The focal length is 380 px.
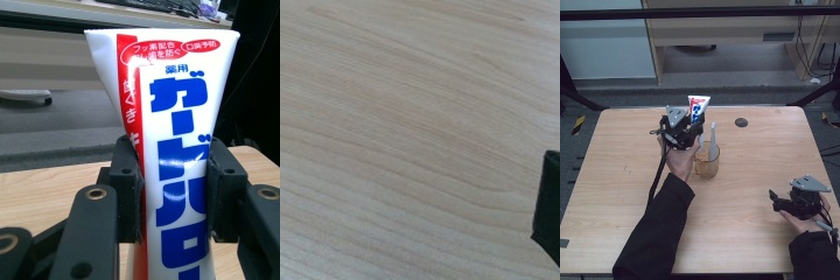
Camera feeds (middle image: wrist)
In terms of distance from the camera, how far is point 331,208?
0.159 metres

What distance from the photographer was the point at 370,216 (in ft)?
0.526

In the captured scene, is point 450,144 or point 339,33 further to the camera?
point 339,33

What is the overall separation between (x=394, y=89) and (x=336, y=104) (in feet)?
0.117

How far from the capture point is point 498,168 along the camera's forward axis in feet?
0.627

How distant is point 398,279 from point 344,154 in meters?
0.064

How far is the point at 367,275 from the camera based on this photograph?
14.4cm

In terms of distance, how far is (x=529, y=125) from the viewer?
8.45 inches

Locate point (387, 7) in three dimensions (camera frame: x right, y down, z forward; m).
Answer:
(-0.023, -0.093, 0.265)

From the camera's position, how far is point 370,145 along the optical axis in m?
0.185

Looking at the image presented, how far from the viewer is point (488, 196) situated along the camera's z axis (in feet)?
0.589

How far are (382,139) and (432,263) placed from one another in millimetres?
66

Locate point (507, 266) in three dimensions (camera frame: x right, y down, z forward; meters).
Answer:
(0.035, 0.052, 0.159)

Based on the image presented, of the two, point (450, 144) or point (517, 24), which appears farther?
point (517, 24)

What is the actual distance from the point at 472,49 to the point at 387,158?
10.7cm

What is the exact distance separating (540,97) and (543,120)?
0.018 meters

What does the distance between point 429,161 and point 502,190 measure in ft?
0.118

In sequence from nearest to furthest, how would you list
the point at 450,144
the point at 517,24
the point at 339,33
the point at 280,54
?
the point at 450,144
the point at 280,54
the point at 339,33
the point at 517,24

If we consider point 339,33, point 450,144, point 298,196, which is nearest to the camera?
point 298,196

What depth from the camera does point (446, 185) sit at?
0.586ft

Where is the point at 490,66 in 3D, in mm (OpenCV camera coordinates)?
(42, -45, 241)

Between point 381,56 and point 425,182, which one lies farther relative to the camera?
point 381,56

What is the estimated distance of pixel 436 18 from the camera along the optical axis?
266 mm
